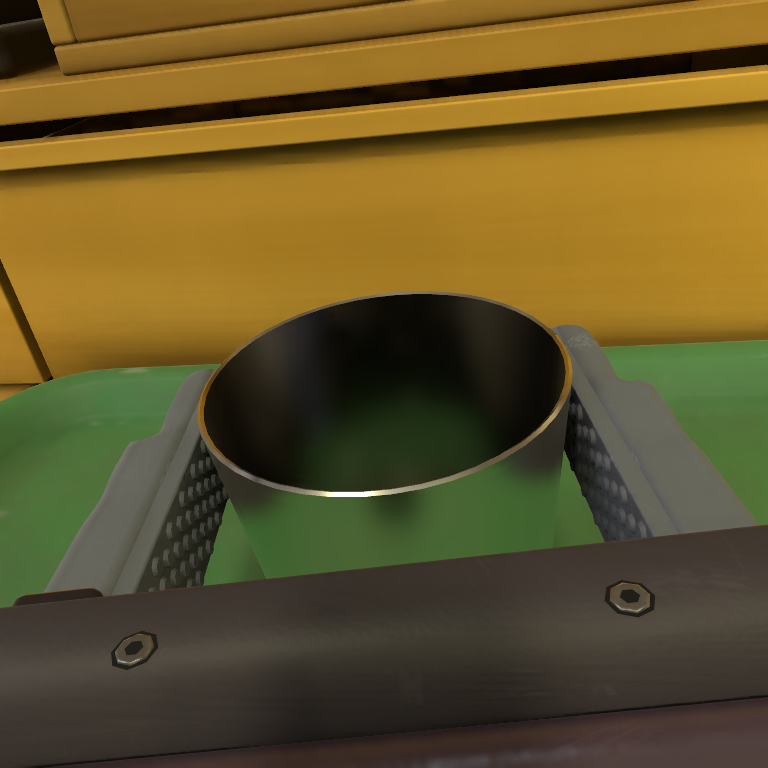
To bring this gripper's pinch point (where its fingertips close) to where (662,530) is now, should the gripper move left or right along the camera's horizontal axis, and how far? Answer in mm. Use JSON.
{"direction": "right", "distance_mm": 37}

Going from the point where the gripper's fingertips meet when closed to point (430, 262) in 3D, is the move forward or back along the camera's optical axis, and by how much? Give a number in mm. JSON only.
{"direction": "forward", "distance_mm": 136}

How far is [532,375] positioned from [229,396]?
6.7 cm

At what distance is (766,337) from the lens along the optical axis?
0.965ft

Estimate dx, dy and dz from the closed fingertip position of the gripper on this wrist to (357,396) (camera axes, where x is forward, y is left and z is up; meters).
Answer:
(0.016, 0.008, -0.003)

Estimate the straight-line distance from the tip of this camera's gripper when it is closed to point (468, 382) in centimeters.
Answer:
2.2

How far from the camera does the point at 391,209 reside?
290 millimetres

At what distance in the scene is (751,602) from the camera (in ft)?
0.217

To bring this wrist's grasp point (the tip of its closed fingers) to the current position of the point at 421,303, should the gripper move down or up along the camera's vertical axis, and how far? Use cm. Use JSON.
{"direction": "up", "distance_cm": 2.0}

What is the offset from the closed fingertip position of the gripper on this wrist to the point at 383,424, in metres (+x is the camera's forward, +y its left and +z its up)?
(0.021, 0.001, -0.011)

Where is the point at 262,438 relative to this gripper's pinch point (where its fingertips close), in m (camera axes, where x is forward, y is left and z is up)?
(-0.001, 0.030, -0.013)

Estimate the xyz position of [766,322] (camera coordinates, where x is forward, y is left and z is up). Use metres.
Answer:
(0.291, -0.161, 0.026)

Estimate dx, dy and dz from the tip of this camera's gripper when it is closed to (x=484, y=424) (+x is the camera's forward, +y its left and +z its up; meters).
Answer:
(0.012, -0.025, -0.010)

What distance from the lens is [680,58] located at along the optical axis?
503 millimetres

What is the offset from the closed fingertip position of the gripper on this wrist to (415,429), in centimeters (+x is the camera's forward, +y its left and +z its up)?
(2.2, -0.8, -1.2)

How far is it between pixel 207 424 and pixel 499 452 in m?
0.077

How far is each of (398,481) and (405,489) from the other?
3.44 inches

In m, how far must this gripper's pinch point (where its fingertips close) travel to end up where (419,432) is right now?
0.027

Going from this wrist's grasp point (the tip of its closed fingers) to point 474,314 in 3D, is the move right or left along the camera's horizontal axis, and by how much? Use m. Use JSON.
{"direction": "right", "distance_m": 0.020}

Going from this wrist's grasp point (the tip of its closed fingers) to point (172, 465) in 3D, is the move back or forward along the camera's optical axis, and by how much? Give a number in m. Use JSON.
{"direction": "back", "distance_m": 0.038}
